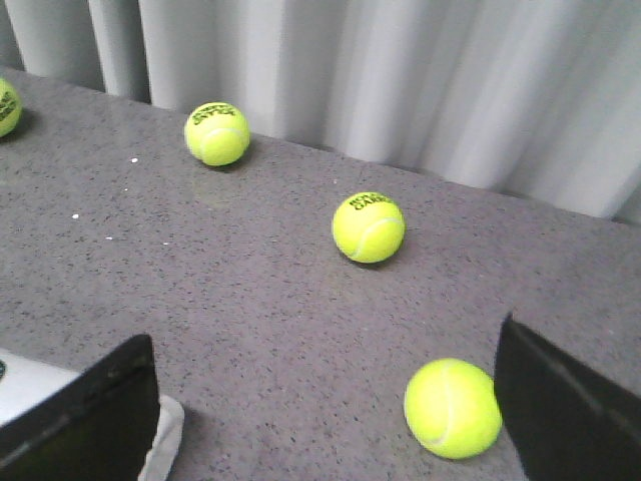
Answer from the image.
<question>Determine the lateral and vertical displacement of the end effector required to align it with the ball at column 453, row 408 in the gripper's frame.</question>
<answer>Right by 8.5 centimeters and down by 15.5 centimeters.</answer>
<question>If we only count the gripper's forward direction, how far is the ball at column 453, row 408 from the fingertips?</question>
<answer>16.8 centimeters.</answer>
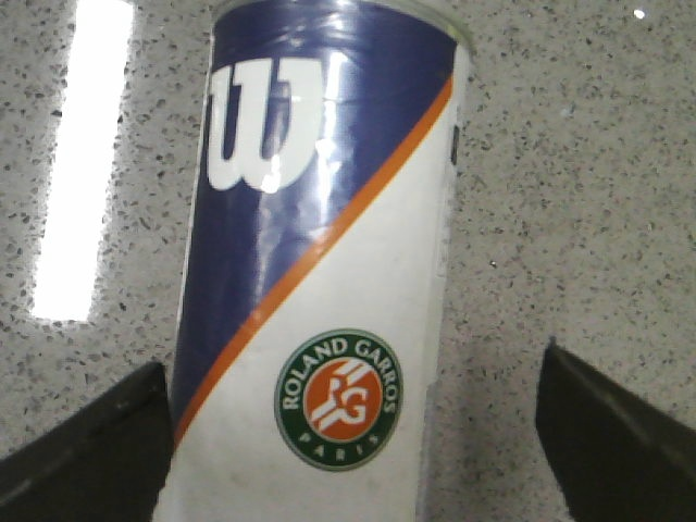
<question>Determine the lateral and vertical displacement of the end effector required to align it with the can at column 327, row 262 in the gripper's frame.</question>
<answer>Left by 0.7 centimeters and up by 2.8 centimeters.</answer>
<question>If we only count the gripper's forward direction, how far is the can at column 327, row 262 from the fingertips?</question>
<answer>0.7 centimeters.</answer>
